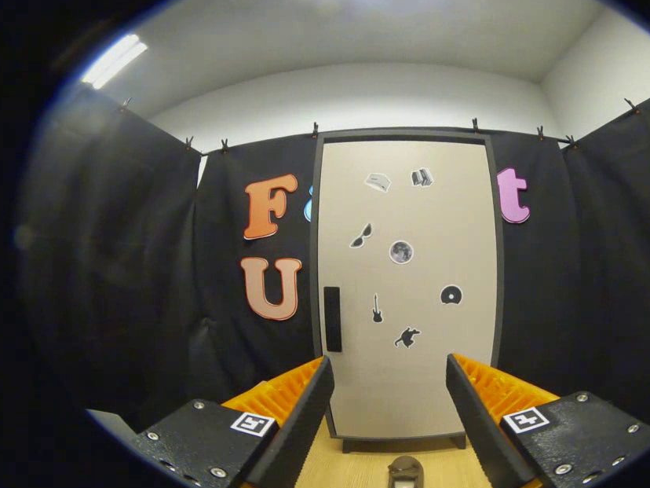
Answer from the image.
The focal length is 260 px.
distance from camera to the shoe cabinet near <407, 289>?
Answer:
442 millimeters.
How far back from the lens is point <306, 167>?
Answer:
1096 millimeters.
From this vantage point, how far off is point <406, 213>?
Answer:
456 millimeters.
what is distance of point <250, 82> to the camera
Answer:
1603 millimeters.
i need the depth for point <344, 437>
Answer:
461 millimeters.
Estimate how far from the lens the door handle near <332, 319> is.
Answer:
458 millimeters.
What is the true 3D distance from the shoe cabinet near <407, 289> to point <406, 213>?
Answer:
162 millimeters.
